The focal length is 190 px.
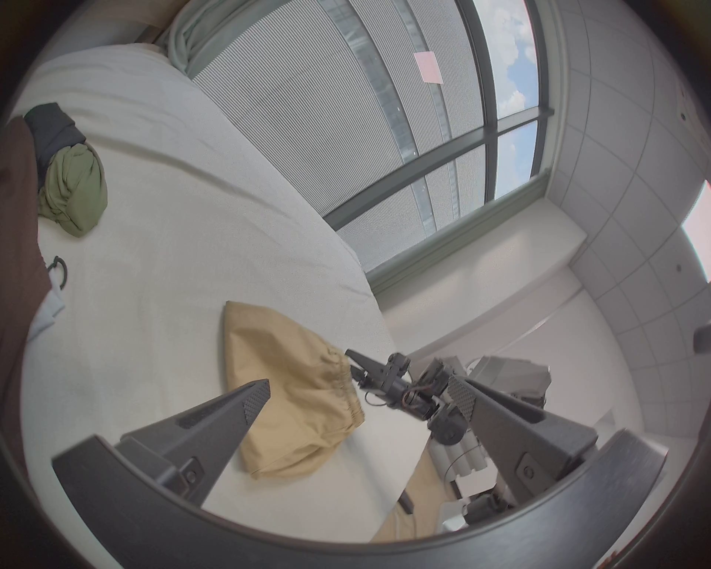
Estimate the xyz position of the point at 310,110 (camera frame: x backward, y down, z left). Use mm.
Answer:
(-835, -983, 254)

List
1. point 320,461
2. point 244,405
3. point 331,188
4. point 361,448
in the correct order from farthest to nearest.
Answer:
point 331,188, point 361,448, point 320,461, point 244,405

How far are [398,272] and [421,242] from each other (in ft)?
1.290

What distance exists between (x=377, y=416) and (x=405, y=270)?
166.9cm

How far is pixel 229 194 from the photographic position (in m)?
0.418

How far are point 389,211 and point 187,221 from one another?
1467 mm

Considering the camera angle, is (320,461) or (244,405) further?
(320,461)

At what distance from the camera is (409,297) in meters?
2.139

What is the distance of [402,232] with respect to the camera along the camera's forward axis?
1.764 meters

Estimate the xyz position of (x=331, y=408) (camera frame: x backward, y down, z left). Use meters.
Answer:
(-0.277, 0.200, 0.037)

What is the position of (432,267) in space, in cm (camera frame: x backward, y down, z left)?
(-212.2, -20.1, -89.4)

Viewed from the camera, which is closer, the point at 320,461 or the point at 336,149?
the point at 320,461

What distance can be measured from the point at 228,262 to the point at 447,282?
6.913ft

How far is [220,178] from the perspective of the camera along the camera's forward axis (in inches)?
15.81

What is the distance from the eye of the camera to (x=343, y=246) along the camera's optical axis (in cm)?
142.9

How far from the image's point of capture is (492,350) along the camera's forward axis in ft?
6.834

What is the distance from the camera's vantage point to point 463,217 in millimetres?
1743

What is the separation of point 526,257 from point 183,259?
8.643 feet

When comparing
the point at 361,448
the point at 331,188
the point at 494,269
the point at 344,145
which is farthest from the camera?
the point at 494,269

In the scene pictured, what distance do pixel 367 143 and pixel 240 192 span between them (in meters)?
1.023

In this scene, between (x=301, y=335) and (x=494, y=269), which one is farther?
(x=494, y=269)

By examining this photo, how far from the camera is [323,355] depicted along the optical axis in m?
0.315

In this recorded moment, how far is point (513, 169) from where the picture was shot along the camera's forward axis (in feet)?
4.956
